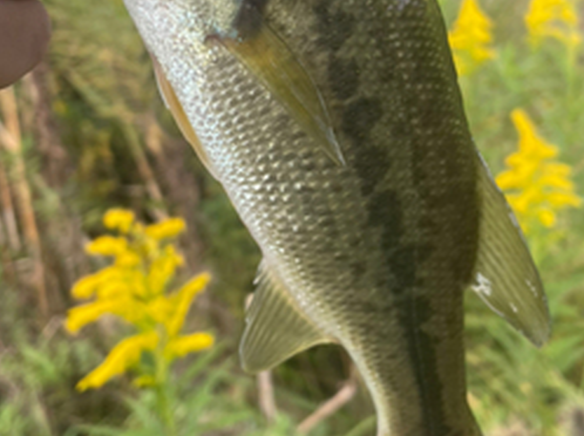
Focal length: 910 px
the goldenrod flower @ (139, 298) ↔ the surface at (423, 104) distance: 21 cm.
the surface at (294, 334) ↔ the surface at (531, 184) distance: 23 cm.
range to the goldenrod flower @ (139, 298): 45 cm.
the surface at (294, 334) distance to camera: 37 cm.
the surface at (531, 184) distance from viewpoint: 55 cm.
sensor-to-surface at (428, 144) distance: 32 cm.
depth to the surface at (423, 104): 32 cm.
